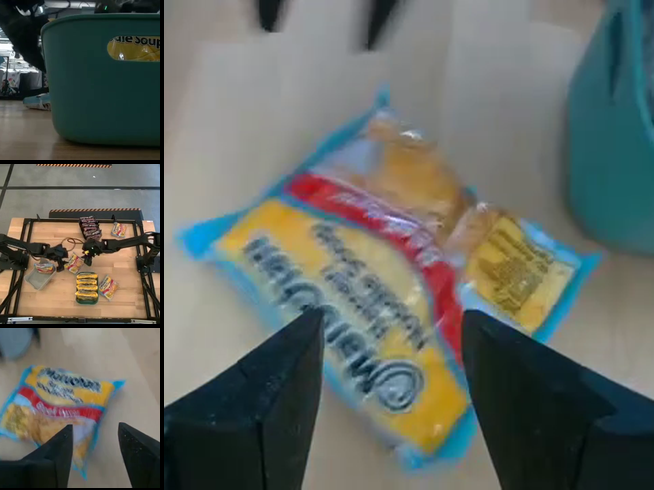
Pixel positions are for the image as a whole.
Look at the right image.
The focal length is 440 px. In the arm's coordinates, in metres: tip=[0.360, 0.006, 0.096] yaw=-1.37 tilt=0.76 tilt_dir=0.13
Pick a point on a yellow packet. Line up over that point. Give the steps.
Yellow packet: pixel (387, 293)
Where the gripper would land: (363, 369)
Offset right in the image ≈ 0.009 m
Offset up in the image ≈ 0.031 m
Image right, in the arm's axes = (cos(yaw), sin(yaw)) = (cos(-1.37), sin(-1.37)) = (0.199, -0.980)
Image up, in the arm's axes = (-sin(yaw), cos(yaw)) = (0.980, 0.199)
Move = offset right × image right + offset up × image up = 0.009 × (0.199, -0.980) + 0.031 × (0.980, 0.199) = (0.032, -0.003) m
Goal = tip + move = (0.360, 0.006) + (0.032, -0.003) = (0.392, 0.003) m
Distance to move = √(0.032² + (-0.003)²) = 0.032 m
Already lined up (within 0.02 m)? 0.032 ≥ 0.02, so no
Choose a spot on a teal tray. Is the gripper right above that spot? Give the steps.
Teal tray: pixel (627, 177)
Where the gripper would land: (363, 369)
Offset right in the image ≈ 0.106 m
Offset up in the image ≈ 0.072 m
Image right, in the arm's axes = (cos(yaw), sin(yaw)) = (cos(-1.37), sin(-1.37)) = (0.199, -0.980)
Image up, in the arm's axes = (-sin(yaw), cos(yaw)) = (0.980, 0.199)
Move = offset right × image right + offset up × image up = 0.106 × (0.199, -0.980) + 0.072 × (0.980, 0.199) = (0.092, -0.090) m
Goal = tip + move = (0.360, 0.006) + (0.092, -0.090) = (0.452, -0.084) m
Distance to move = √(0.092² + (-0.090)²) = 0.129 m
Lined up (within 0.02 m)? 0.129 ≥ 0.02, so no
